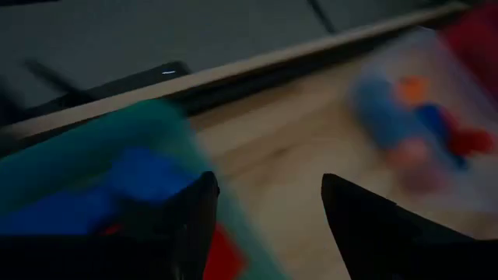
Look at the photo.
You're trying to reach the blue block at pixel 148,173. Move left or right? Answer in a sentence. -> The answer is left.
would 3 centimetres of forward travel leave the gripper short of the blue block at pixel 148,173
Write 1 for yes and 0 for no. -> 1
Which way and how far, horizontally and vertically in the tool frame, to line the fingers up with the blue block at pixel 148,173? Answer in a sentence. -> Move the gripper 7.9 centimetres left and 2.2 centimetres down.
